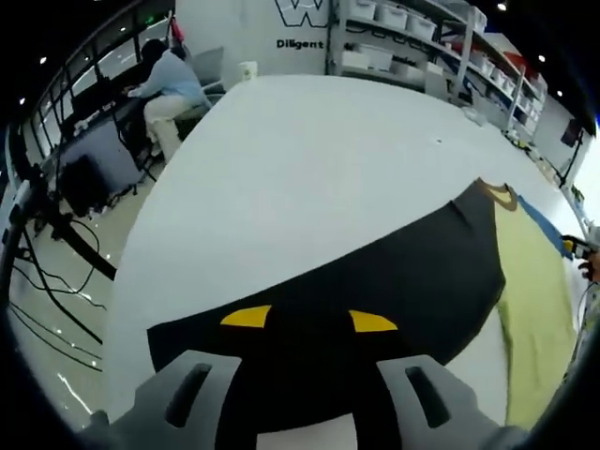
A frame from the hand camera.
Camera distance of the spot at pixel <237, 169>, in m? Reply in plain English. From the viewpoint of this photo, the spot at pixel <237, 169> is 0.223 m away.
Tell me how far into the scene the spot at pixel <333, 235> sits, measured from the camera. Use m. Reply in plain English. The spot at pixel <333, 235> sits 0.168 m from the camera.
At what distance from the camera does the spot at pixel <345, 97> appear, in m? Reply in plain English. Seen from the camera, the spot at pixel <345, 97> lies at a depth of 0.435 m.
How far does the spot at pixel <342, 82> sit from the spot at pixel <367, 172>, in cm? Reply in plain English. Straight-line distance, the spot at pixel <367, 172> to the spot at pixel <342, 82>: 57.0 cm.
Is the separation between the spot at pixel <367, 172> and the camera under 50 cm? Yes
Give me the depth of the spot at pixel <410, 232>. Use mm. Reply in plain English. From the viewpoint of this photo, the spot at pixel <410, 232> is 170 mm away.
